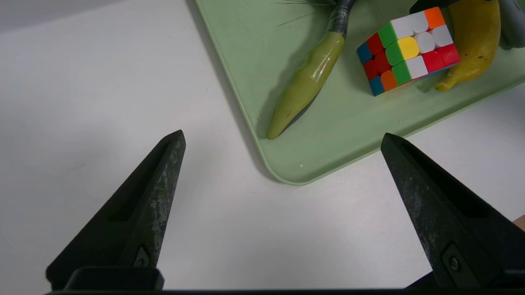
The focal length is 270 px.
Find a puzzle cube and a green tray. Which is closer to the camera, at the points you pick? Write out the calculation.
Puzzle cube: at (409, 51), depth ≈ 22.4 cm
Green tray: at (334, 135), depth ≈ 26.6 cm
Compare the depths: 22.4 < 26.6
Closer to the camera: puzzle cube
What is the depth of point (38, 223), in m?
0.214
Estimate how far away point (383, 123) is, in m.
0.277
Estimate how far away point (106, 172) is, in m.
0.227
